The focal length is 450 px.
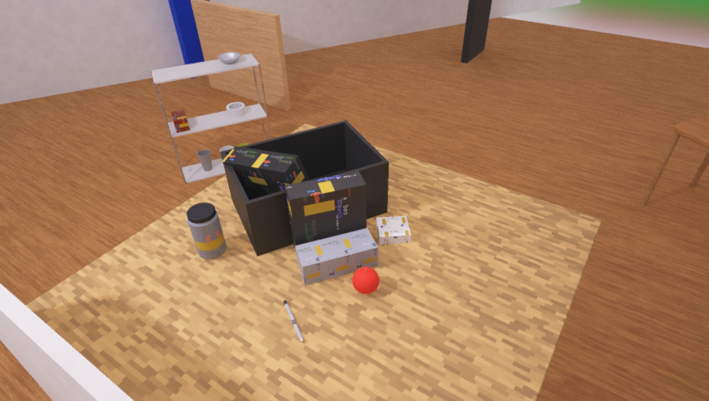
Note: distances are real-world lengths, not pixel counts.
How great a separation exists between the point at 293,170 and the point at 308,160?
10.57 inches

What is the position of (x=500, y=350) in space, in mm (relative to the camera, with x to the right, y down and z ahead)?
(297, 306, 908)

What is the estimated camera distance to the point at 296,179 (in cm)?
109.9

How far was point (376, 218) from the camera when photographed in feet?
3.933

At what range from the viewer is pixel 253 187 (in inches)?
46.91

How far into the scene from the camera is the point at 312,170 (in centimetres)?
137.4

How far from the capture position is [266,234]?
3.631 ft

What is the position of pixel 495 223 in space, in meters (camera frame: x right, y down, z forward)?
(0.384, 0.063, 1.215)

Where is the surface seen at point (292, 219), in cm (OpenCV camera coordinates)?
(-14.4, 4.4, 103.1)

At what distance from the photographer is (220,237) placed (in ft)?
3.631

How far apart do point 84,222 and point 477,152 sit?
2222 mm

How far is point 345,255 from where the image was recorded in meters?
1.040

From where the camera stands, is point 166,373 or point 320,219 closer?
point 166,373

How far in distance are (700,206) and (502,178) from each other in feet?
3.211

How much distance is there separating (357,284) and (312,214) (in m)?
0.192

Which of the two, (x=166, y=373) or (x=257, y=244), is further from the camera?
(x=257, y=244)

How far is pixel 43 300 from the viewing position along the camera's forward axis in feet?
3.398

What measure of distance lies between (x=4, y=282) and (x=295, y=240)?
1.689m

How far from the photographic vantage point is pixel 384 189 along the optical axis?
1.204 metres

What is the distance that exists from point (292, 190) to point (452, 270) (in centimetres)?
43.2
